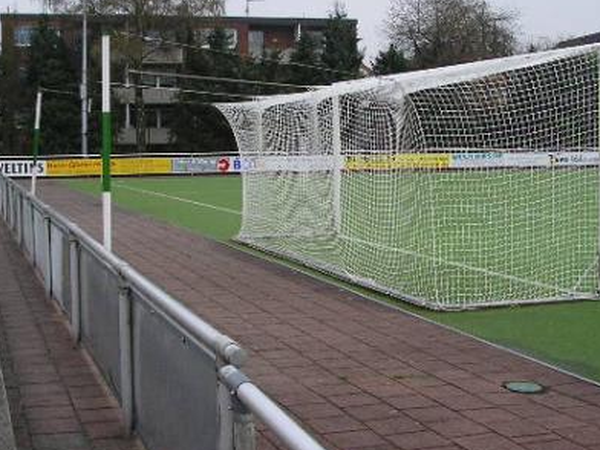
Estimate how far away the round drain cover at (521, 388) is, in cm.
587.9
